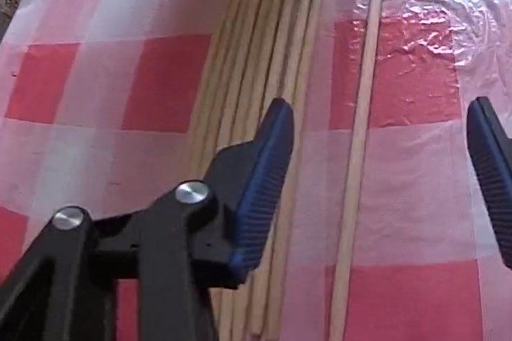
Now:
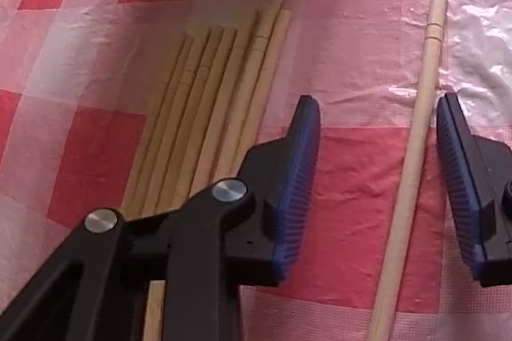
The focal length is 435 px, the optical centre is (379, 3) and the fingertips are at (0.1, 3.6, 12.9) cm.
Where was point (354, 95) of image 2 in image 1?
out of view
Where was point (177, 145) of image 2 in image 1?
[250, 48]
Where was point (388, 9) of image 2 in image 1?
out of view
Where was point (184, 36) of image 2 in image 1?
out of view
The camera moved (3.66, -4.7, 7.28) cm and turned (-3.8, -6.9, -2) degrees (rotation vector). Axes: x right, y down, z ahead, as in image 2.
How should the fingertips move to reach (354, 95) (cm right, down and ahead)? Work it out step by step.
Match in image 1: out of view, so can't triangulate
Estimated depth ≈ 14.2 cm
Right of the camera = (x - centre x) × depth / focal length = (354 - 379) × 14.2 / 435 = -0.8 cm
Down from the camera = (y - centre y) × depth / focal length = (95 - 3) × 14.2 / 435 = 3.0 cm
Offset = (right, down, depth) - fingertips = (-0.8, 3.0, 14.2) - (0.1, 3.6, 12.9) = (-0.9, -0.6, 1.3) cm
Between the fingers? maybe
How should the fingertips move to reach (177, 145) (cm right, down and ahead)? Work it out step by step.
Match in image 1: (250, 48)
Lens distortion: too large to triangulate
Estimated depth ≈ 14.2 cm
Right of the camera ≈ -7.5 cm
Down from the camera ≈ 5.3 cm
Offset = (right, down, depth) - fingertips = (-7.5, 5.3, 14.2) - (0.1, 3.6, 12.9) = (-7.6, 1.7, 1.3) cm
Between the fingers? no
